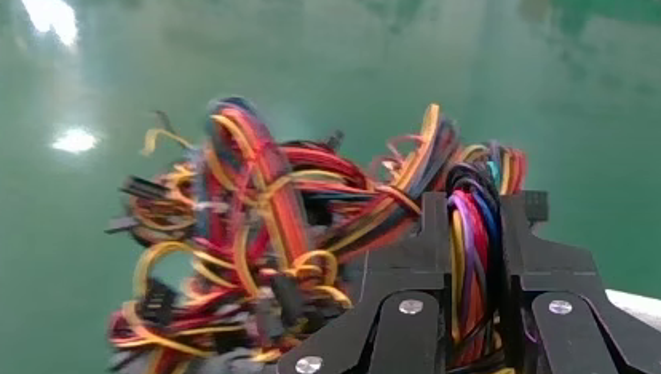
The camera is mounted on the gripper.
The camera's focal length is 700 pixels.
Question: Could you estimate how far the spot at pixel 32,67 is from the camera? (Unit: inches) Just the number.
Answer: 110.7

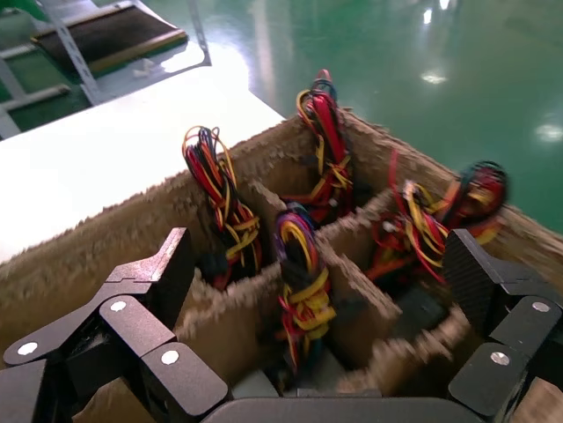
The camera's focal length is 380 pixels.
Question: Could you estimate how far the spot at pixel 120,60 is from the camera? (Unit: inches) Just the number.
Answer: 61.7

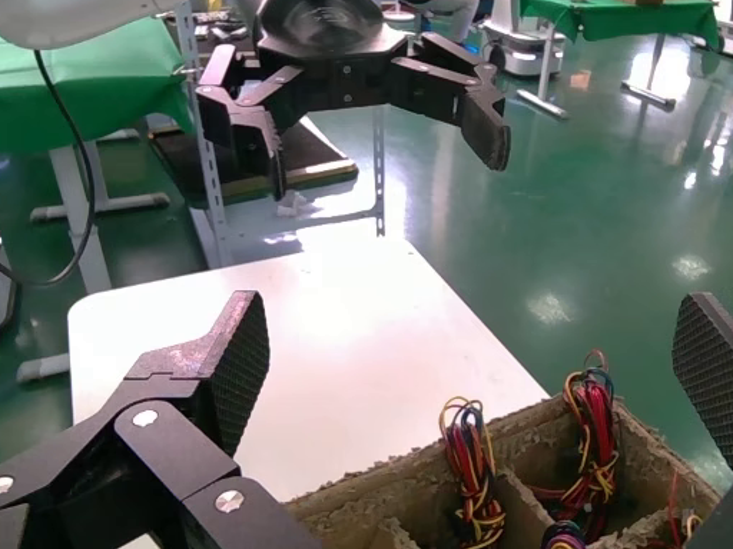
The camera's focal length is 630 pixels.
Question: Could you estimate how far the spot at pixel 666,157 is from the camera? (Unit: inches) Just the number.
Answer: 118.5

